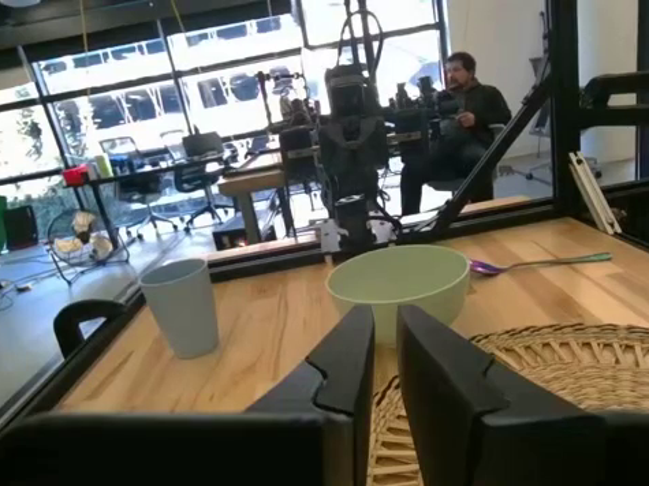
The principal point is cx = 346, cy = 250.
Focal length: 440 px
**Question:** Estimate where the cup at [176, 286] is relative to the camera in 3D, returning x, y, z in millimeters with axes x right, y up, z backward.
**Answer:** -189, -40, -494

